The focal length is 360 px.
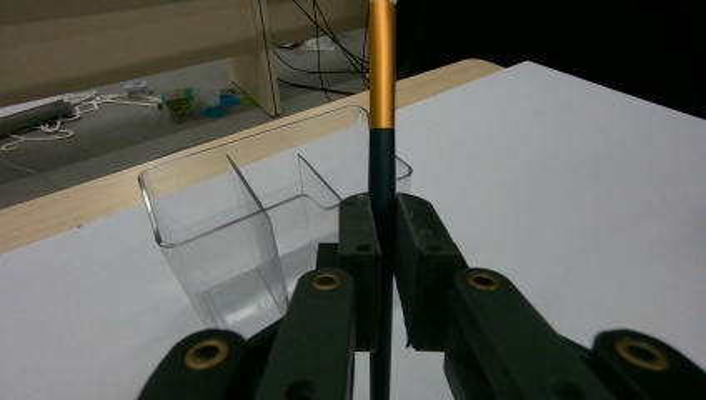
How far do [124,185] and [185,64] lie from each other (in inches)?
50.99

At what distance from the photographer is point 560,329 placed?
0.220m

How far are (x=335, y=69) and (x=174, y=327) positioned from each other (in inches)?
86.30

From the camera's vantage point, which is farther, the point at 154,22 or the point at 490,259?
the point at 154,22

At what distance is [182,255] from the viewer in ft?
0.468

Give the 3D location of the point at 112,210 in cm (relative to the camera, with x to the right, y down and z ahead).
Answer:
(-22.7, 1.0, 33.9)

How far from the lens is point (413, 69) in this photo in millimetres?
1431

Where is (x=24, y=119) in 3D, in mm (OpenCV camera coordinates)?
(-1614, -399, 1761)

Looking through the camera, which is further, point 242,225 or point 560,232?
point 560,232

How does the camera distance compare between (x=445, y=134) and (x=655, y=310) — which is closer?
(x=655, y=310)

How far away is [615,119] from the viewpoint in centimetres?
41.0

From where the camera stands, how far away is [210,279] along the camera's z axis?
0.159 metres

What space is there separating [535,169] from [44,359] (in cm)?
39.6

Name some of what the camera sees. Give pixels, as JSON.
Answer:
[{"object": "slim dark pen", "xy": [382, 175]}]

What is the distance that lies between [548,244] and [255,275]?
219 mm

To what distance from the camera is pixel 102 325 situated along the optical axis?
0.738 ft

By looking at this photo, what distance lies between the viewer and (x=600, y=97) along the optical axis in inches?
17.69

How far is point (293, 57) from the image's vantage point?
2.374 m
